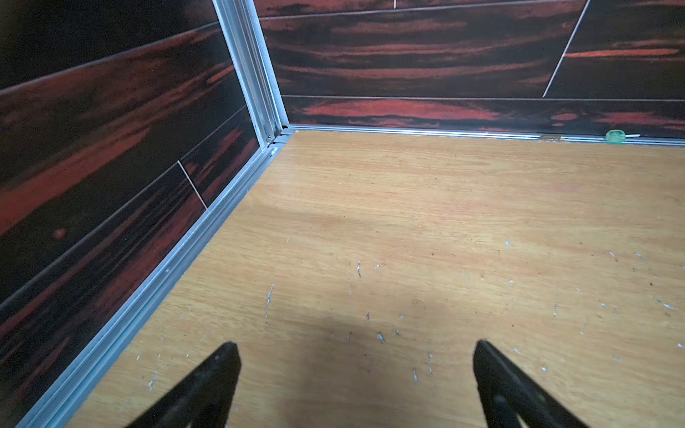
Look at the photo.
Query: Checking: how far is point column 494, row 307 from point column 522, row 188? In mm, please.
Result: 162 mm
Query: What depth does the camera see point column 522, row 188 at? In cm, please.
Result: 28.7 cm
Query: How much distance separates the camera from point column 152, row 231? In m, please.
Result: 0.290 m
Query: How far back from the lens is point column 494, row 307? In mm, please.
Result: 196 mm
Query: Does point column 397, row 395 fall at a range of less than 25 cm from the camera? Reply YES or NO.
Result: YES
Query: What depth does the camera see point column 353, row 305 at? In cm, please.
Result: 20.7 cm
